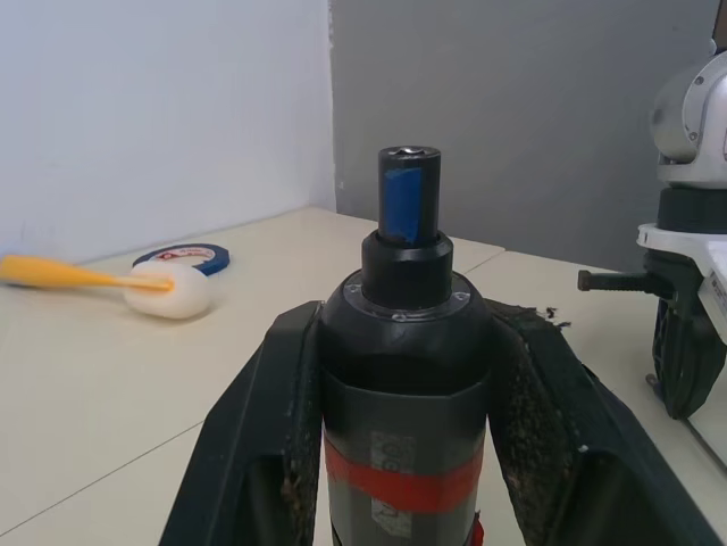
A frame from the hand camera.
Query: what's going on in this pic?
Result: A black gripper is holding a dark cylindrical tool with a red band upright over a pale tabletop, with a few other items and some white and black equipment behind it.
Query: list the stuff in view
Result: gripper jaws, dark cylindrical tool, blue tape roll, yellow-handled item with white head, white and black equipment, table, walls
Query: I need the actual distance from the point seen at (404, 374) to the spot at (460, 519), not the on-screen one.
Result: 0.040 meters
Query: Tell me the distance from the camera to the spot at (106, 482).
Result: 0.240 meters
